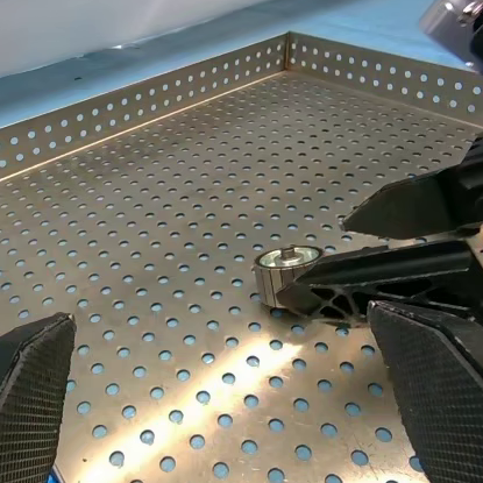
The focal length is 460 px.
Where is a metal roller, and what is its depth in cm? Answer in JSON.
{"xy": [278, 265], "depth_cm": 25.2}
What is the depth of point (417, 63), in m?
0.436
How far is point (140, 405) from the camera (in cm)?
23.3
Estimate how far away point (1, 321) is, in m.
0.288
